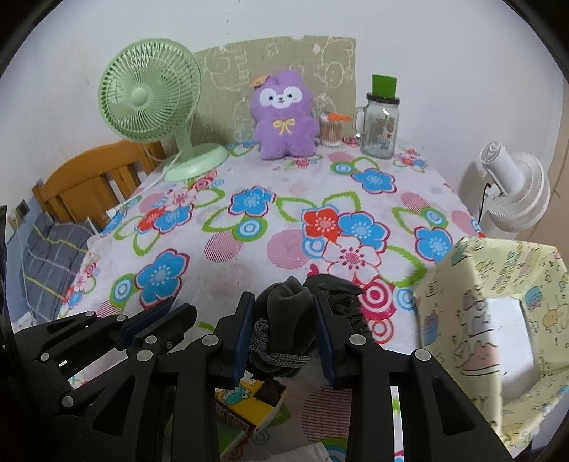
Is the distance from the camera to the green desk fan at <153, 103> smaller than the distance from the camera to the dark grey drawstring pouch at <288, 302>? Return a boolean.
false

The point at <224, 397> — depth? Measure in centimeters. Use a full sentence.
Along the camera's viewing axis, the point at <224, 397> is 10.5 cm out.

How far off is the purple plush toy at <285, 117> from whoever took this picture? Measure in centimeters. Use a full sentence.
The purple plush toy at <285, 117> is at a depth of 39.5 cm.

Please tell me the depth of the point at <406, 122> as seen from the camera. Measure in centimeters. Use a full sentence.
From where the picture was taken, the point at <406, 122> is about 47.2 cm away.

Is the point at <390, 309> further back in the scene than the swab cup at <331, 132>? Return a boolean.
false

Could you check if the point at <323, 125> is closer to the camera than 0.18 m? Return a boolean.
false

